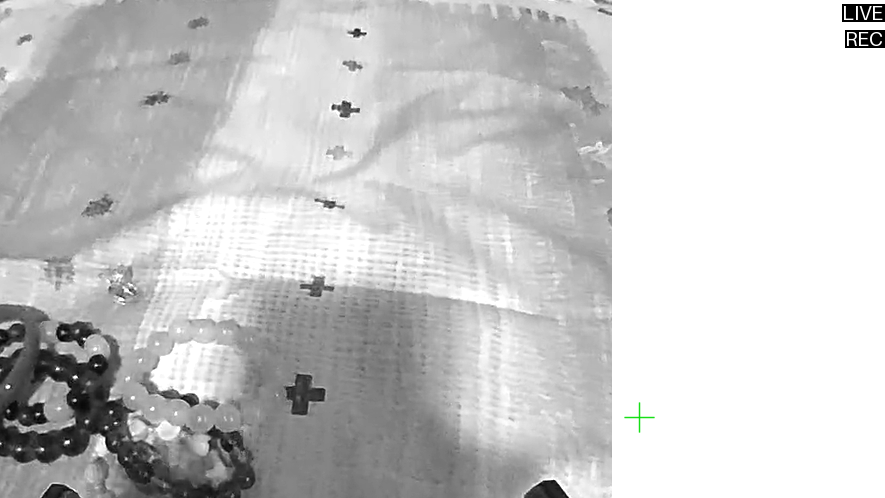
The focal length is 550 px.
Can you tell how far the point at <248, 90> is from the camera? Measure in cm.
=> 40.1 cm
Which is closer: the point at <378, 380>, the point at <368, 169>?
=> the point at <378, 380>
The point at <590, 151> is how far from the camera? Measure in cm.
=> 35.0 cm
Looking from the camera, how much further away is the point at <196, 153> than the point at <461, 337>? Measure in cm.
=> 10.3 cm
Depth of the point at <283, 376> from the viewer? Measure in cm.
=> 23.9 cm
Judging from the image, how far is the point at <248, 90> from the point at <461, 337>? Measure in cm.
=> 24.9 cm
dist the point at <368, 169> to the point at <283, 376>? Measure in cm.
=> 14.5 cm
